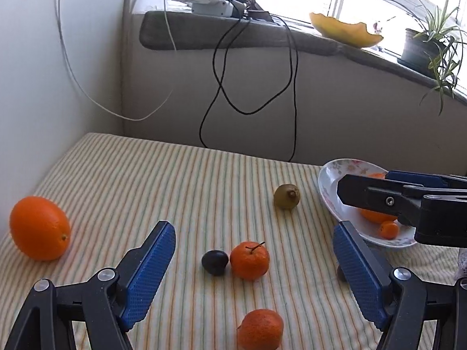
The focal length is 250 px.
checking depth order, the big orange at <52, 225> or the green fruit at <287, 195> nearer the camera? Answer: big orange
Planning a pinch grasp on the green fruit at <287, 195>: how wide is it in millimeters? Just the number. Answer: 33
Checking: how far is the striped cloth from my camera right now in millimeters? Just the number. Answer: 279
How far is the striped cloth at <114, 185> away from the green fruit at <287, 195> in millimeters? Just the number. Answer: 218
